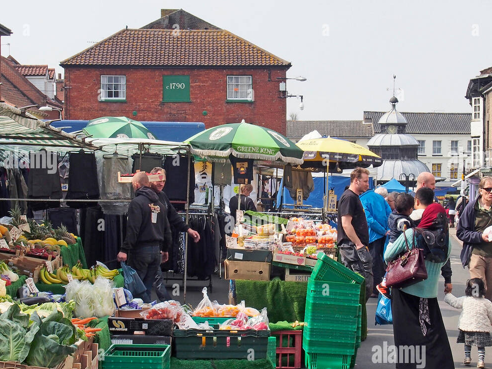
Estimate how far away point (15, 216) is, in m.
11.40
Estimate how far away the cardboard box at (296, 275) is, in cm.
966.4
